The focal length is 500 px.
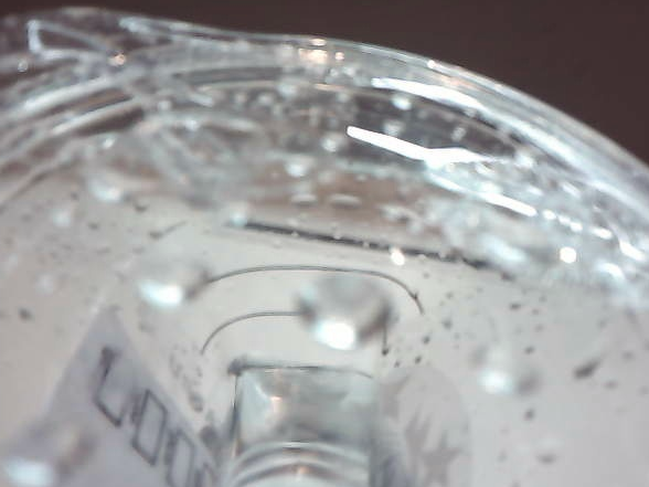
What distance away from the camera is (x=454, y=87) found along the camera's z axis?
1.603 ft

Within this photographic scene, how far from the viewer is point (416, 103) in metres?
0.491

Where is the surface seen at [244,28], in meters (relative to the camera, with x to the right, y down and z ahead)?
(-0.074, -0.201, 0.475)

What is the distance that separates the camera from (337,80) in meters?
0.493

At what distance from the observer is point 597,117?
0.444 meters

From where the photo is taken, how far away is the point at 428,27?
1.439ft

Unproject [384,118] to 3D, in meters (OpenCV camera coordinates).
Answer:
(0.060, -0.124, 0.496)

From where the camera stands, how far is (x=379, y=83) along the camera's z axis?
19.31 inches

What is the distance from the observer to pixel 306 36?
0.465 m

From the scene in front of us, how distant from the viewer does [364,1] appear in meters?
0.439

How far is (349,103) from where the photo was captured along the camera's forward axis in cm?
49.5
